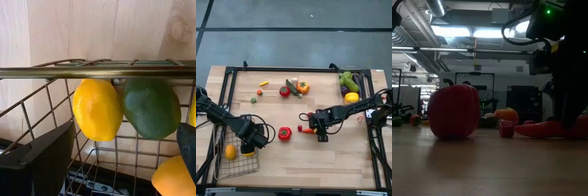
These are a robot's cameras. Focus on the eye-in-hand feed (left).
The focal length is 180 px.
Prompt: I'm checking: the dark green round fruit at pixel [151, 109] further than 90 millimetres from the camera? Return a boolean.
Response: True

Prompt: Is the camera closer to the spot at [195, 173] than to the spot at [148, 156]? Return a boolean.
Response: True

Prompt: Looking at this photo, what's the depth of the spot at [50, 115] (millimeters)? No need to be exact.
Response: 251

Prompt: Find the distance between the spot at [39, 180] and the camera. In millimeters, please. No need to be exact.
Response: 78

